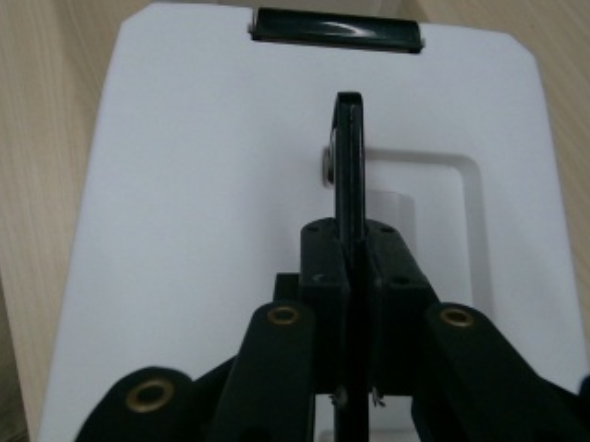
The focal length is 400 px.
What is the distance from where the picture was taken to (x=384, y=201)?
13.8cm

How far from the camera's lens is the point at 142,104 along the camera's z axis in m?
0.136

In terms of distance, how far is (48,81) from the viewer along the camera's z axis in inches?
11.78

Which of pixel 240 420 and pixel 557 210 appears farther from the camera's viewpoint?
pixel 557 210

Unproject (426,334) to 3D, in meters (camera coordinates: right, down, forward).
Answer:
(0.022, 0.019, 0.067)

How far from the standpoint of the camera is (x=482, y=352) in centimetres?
6.0

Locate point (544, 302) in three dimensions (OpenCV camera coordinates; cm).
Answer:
(7.7, 2.5, 12.1)

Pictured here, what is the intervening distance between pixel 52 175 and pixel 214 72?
19.1cm

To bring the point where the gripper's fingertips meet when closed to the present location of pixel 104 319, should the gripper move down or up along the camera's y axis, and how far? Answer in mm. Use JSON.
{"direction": "down", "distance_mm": 19}

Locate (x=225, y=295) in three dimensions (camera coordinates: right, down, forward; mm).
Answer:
(-19, 21, 112)

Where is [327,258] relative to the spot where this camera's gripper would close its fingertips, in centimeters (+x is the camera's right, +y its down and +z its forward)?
(-0.5, 0.1, -2.9)

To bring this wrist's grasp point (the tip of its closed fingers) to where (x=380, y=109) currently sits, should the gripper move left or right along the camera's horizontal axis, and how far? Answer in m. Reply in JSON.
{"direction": "right", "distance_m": 0.019}

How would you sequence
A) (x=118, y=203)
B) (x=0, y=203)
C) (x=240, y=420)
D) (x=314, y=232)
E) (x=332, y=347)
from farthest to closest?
(x=0, y=203)
(x=118, y=203)
(x=314, y=232)
(x=332, y=347)
(x=240, y=420)

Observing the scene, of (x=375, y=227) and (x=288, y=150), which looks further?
(x=288, y=150)

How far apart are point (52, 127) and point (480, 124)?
0.281 meters

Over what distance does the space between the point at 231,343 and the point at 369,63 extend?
112mm

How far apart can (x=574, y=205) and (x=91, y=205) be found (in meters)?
0.339

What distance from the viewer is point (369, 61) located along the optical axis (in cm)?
15.1

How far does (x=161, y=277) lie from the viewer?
0.112 meters

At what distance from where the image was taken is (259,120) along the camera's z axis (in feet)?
0.451

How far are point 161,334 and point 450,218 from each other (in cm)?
10.0

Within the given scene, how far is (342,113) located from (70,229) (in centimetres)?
22.7

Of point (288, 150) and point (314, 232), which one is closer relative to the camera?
point (314, 232)

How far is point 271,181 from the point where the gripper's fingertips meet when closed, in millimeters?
32

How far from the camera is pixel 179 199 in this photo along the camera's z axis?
123 mm

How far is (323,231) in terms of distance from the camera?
0.097 meters

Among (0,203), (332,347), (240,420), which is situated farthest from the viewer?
(0,203)
